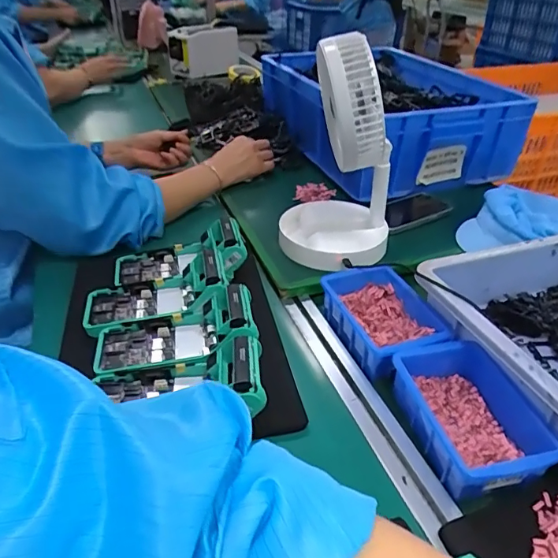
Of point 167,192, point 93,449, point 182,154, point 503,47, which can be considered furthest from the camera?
point 503,47

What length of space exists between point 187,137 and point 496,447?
72.2 cm

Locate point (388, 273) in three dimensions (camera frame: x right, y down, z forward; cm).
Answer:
(13.1, -0.7, 57.4)

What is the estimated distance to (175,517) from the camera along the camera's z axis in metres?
0.185

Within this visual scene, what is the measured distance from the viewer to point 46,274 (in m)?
0.693

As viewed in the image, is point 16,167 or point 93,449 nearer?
point 93,449

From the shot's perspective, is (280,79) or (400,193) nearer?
(400,193)

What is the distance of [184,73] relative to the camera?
4.112 ft

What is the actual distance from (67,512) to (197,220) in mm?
630

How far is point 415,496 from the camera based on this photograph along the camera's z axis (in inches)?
16.66

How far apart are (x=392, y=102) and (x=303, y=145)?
17.6cm

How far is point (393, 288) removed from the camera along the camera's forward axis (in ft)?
1.934

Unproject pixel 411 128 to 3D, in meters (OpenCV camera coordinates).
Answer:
(0.199, -0.226, 0.728)

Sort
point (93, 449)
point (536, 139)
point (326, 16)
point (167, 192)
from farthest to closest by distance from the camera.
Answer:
point (326, 16) → point (536, 139) → point (167, 192) → point (93, 449)

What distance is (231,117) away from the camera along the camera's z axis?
3.088 feet

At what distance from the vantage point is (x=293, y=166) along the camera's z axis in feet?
3.051

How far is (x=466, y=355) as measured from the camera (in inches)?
19.84

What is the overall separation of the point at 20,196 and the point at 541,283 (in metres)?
0.665

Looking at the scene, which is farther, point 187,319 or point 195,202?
point 195,202

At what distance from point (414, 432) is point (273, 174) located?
22.57 inches

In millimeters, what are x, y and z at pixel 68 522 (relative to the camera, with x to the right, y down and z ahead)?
(-77, 89, 176)

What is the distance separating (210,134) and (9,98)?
0.458 metres

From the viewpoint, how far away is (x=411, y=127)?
2.383 ft
